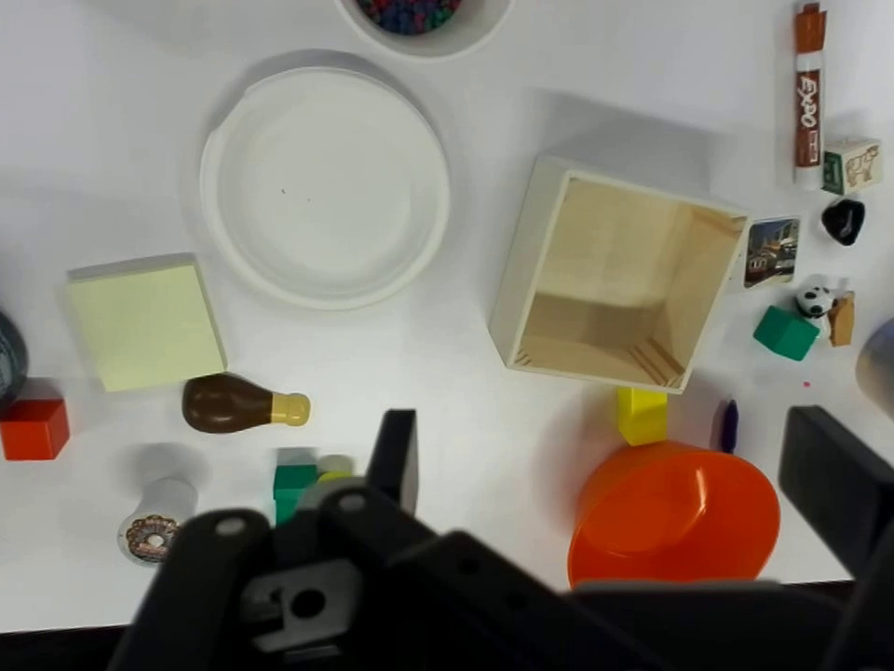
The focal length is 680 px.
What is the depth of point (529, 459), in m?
0.555
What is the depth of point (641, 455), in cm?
52.7
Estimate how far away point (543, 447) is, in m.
0.552
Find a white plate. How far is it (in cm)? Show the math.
Pixel: (323, 159)
Edges: (231, 111), (422, 269)
Span in the image = √((422 - 231)² + (269 - 111)²) = 248 px
Physical span ≈ 14.9 cm
Depth = focal length · physical span / span in the image = 680 · 14.9 / 248 = 40.9 cm
